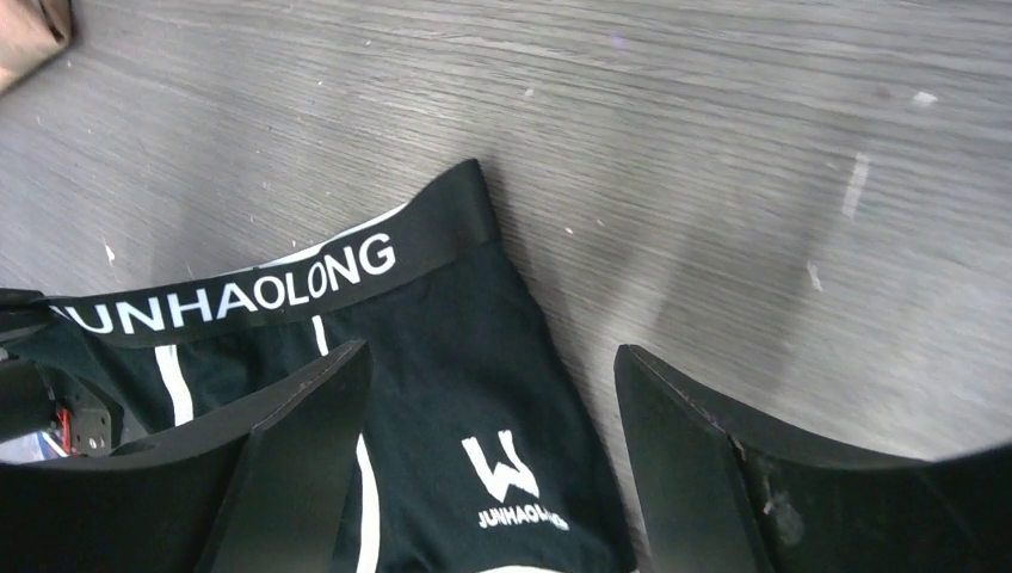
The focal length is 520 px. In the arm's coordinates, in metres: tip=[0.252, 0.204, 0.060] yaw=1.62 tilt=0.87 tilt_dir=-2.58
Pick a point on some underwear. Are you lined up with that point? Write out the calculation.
Underwear: pixel (482, 492)
Where the gripper would land if it went straight down: (559, 324)
Error right in the image ≈ -0.031 m
Error up in the image ≈ -0.072 m
Image right, in the arm's axes = (cos(yaw), sin(yaw)) = (cos(1.62), sin(1.62)) = (-0.049, 0.999)
Image up, in the arm's axes = (-sin(yaw), cos(yaw)) = (-0.999, -0.049)
Move = error right · image right + error up · image up = -0.031 · (-0.049, 0.999) + (-0.072) · (-0.999, -0.049) = (0.073, -0.027) m
Goal = tip + move = (0.252, 0.204) + (0.073, -0.027) = (0.325, 0.177) m
Length of the move = √(0.073² + (-0.027)²) = 0.078 m
Lined up (within 0.02 m)? 0.078 ≥ 0.02, so no
